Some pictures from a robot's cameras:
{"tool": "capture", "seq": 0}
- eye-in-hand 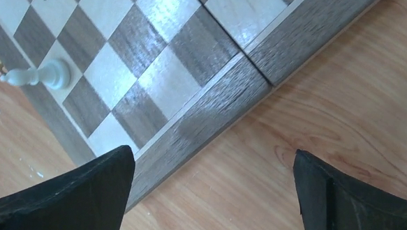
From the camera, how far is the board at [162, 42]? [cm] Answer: Looking through the camera, the board at [162, 42] is about 16.6 cm away.
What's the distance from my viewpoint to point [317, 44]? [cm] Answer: The camera is separated from point [317, 44] by 13.1 cm.
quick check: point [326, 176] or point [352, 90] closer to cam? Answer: When point [326, 176] and point [352, 90] are compared by distance to the camera, the closer is point [326, 176].
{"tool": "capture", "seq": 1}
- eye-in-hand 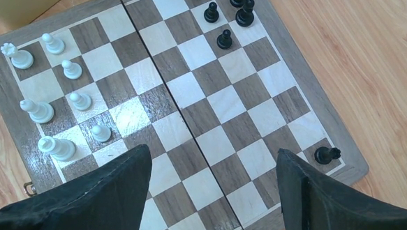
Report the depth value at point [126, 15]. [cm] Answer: From the look of it, point [126, 15] is 31.0 cm from the camera.
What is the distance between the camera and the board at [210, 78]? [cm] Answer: The camera sees the board at [210, 78] at a depth of 30.1 cm.
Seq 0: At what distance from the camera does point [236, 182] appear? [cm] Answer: In camera coordinates, point [236, 182] has a depth of 19.0 cm.
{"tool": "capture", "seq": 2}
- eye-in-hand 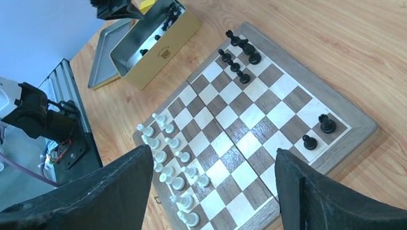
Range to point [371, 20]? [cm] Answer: The distance from the camera to point [371, 20] is 39.9 cm.
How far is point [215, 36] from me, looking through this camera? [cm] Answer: The depth of point [215, 36] is 57.6 cm.
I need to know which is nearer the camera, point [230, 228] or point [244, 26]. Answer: From the camera's viewpoint, the closer of point [230, 228] and point [244, 26] is point [230, 228].
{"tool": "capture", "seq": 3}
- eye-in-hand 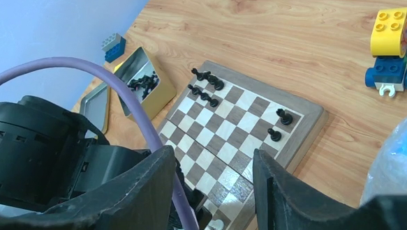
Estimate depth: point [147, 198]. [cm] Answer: Relative to the camera, point [147, 198] sits at a depth of 9.8 cm.
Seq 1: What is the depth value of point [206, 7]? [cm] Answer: The range from the camera to point [206, 7] is 31.8 cm.
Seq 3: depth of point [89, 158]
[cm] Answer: Along the camera's viewing axis, point [89, 158] is 24.0 cm out.
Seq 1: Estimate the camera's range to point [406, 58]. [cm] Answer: From the lens, point [406, 58] is about 34.8 cm away.
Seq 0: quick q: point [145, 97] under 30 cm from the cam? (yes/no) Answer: Yes
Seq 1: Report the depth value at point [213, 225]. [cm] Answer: The depth at point [213, 225] is 27.2 cm.
